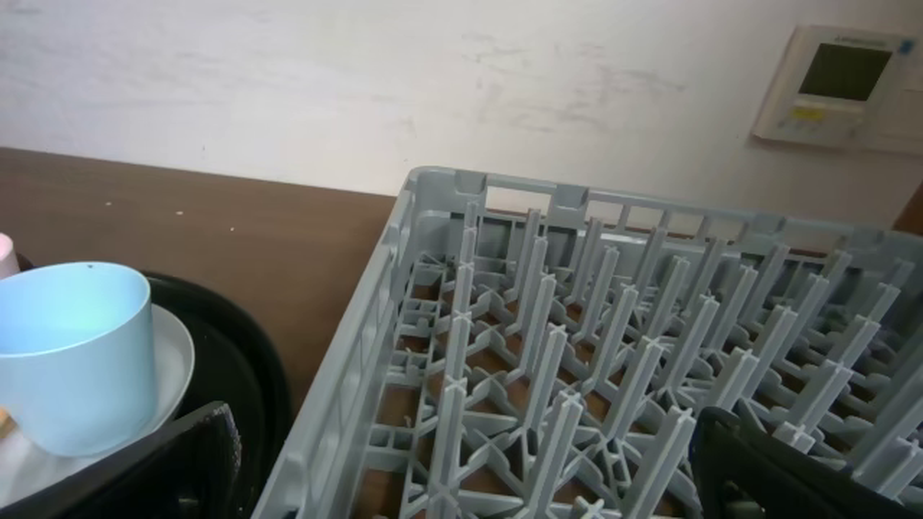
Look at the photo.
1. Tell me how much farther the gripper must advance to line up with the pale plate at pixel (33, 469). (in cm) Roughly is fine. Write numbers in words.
Ten centimetres
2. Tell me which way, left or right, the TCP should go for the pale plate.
Left
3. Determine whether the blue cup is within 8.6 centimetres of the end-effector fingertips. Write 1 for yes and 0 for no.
0
